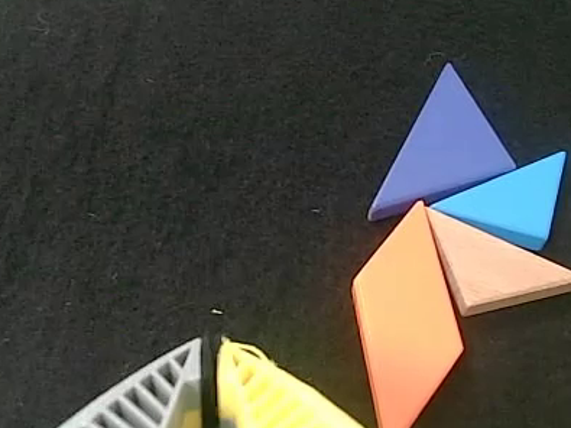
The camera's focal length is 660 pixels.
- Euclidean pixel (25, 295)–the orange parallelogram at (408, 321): 11.1 cm.
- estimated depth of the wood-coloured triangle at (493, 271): 18.2 cm.
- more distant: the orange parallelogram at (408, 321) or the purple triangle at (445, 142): The purple triangle.
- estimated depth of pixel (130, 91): 23.2 cm.
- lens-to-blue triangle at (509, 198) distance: 19.5 cm.
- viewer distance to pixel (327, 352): 17.9 cm.
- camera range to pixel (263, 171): 21.2 cm.
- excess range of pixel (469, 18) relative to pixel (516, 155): 3.3 cm.
